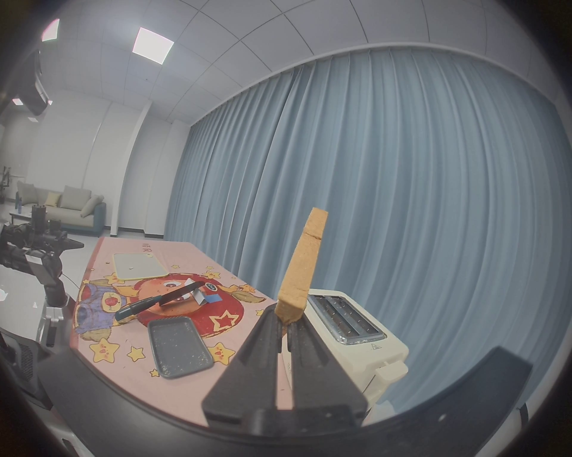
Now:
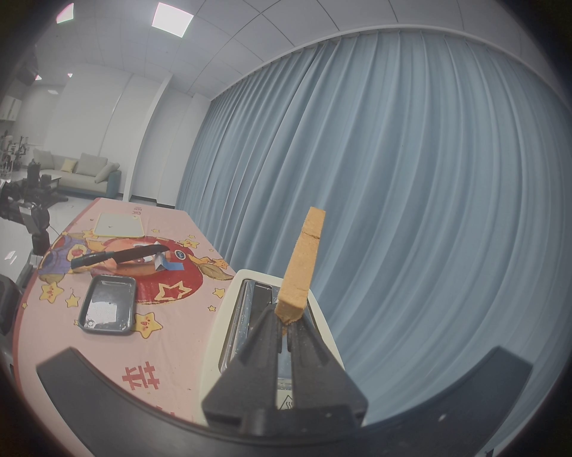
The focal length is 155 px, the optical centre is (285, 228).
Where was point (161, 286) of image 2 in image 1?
[212, 318]
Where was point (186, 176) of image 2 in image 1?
[173, 204]
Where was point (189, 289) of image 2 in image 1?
[237, 315]
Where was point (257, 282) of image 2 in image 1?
[314, 295]
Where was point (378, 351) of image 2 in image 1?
hidden
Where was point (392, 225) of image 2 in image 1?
[382, 232]
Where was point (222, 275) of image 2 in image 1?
[255, 299]
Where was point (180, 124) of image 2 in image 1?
[161, 152]
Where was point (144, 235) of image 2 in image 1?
[168, 273]
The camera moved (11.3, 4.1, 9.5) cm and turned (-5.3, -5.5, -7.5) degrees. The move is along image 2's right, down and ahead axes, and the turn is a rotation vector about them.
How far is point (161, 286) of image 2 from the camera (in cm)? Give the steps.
Match in image 1: (212, 318)
Lens distortion: too large to triangulate
Estimated depth ≈ 29.9 cm
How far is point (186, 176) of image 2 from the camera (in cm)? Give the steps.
Match in image 1: (173, 204)
Lens distortion: too large to triangulate
Estimated depth ≈ 287.6 cm
